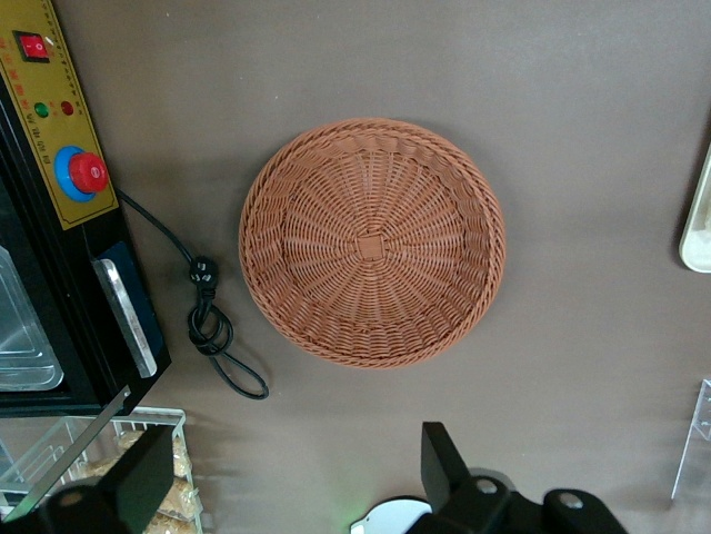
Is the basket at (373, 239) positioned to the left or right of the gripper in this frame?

right

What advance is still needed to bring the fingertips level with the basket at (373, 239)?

355 mm

